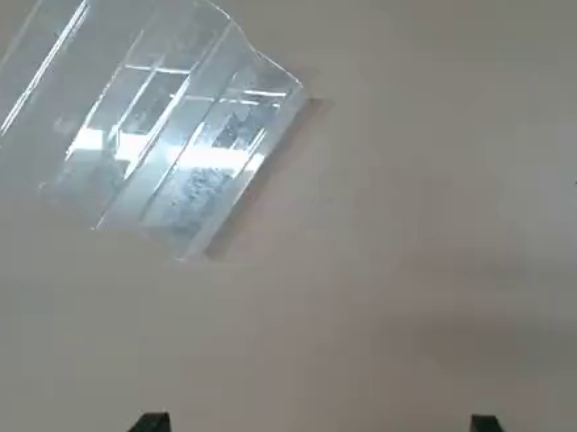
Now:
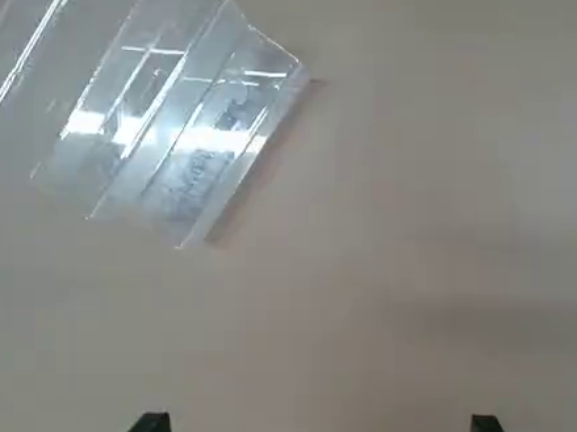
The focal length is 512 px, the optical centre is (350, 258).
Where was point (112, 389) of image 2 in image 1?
[111, 399]
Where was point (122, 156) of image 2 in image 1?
[127, 172]
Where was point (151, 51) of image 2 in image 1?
[157, 70]
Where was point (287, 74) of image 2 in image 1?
[286, 93]
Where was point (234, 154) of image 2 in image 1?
[234, 171]
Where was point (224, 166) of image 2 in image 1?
[224, 181]
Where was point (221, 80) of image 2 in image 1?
[223, 99]
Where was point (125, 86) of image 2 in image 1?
[131, 103]
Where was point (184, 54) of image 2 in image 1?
[189, 74]
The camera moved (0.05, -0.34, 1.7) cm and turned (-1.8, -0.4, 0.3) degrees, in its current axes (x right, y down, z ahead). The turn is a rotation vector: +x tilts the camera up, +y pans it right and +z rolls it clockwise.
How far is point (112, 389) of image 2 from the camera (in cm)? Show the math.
Match in image 1: (111, 399)
Lens distortion: small
Corrected for the turn = (111, 399) rotated by (1.8, 0.4, -0.3) degrees = (118, 383)
Disparity in x = 118 - 112 = 6 px, too small to triangulate
Depth by eye ≈ 64.5 cm
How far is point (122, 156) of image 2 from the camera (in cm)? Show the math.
Match in image 1: (127, 172)
Lens distortion: small
Corrected for the turn = (127, 172) rotated by (1.8, 0.4, -0.3) degrees = (129, 157)
Disparity in x = 129 - 122 = 7 px, too small to triangulate
Depth by eye ≈ 51.1 cm
